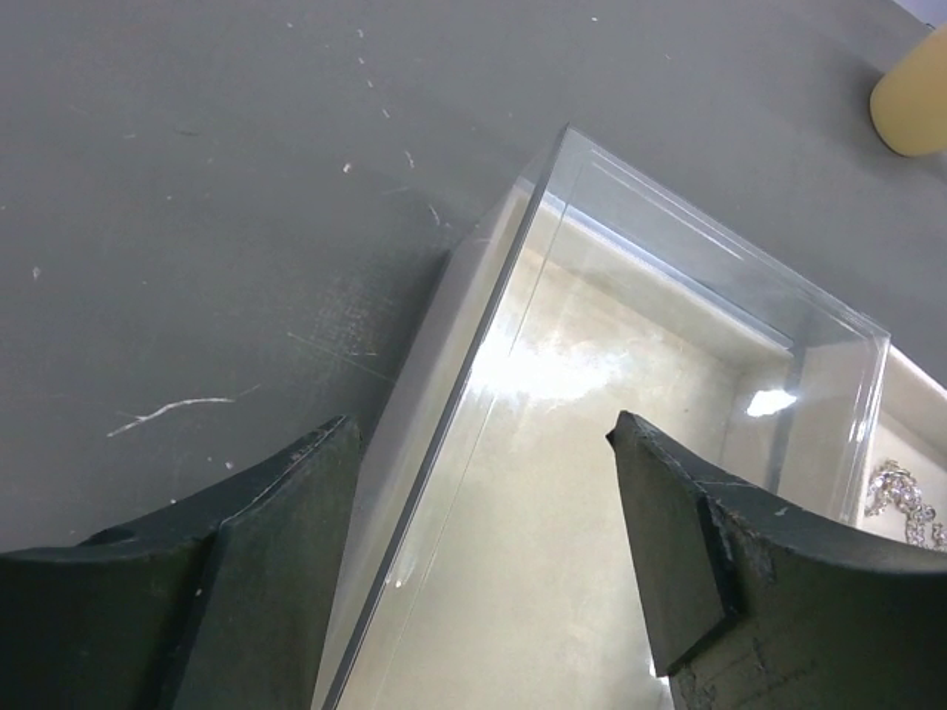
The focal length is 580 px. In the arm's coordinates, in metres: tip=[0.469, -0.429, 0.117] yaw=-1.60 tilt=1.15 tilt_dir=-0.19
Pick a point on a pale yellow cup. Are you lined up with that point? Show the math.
Pale yellow cup: pixel (909, 96)
Where the gripper would land, going straight down: (409, 456)
Error right in the image ≈ 0.313 m
Error up in the image ≈ 0.236 m
Image right, in the arm's axes = (cos(yaw), sin(yaw)) = (cos(-1.60), sin(-1.60)) = (-0.029, -1.000)
Image up, in the arm's axes = (-sin(yaw), cos(yaw)) = (1.000, -0.029)
Move = error right × image right + error up × image up = 0.313 × (-0.029, -1.000) + 0.236 × (1.000, -0.029) = (0.227, -0.320) m
Goal = tip + move = (0.469, -0.429) + (0.227, -0.320) = (0.696, -0.749) m
Distance to move = √(0.227² + (-0.320)²) = 0.392 m
Lined up (within 0.02 m)? 0.392 ≥ 0.02, so no
